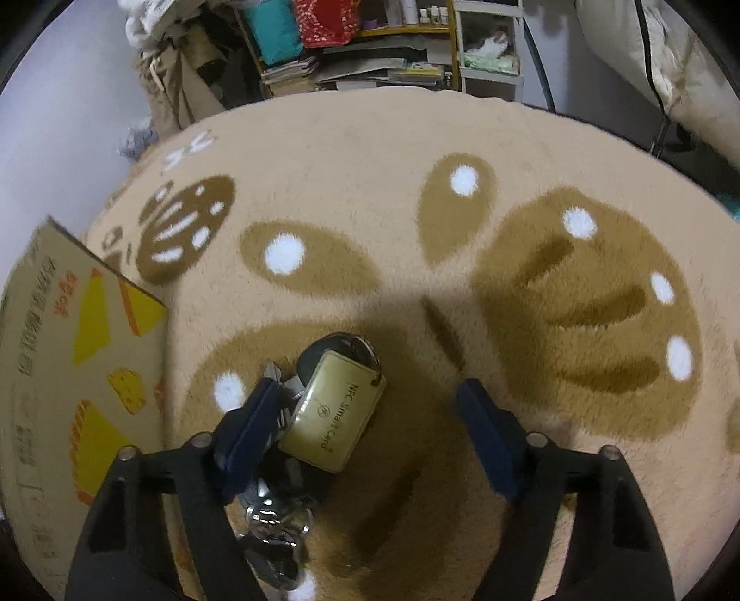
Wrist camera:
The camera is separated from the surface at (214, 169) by 22.1 centimeters.
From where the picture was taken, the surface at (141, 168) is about 34.6 centimeters away.
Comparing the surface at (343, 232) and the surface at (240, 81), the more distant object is the surface at (240, 81).
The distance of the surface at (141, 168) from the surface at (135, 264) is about 34.0 centimeters.
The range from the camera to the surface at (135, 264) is 18.5 centimeters.
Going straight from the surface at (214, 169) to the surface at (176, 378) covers 19.7 centimeters.
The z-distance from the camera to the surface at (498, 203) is 14.7 centimeters.
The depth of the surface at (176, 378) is 13.5 centimeters.
